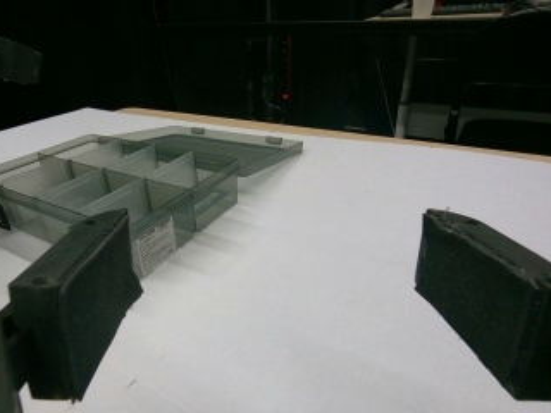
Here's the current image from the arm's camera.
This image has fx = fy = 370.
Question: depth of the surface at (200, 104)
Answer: Depth: 177.1cm.

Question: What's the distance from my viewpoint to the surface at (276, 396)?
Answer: Looks like 16.9cm.

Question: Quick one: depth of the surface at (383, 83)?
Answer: About 175.0cm.

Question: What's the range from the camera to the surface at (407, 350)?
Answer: 19.3cm, roughly.

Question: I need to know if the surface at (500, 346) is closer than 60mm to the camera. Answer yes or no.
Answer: No

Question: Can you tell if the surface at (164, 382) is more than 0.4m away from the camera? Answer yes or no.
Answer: No

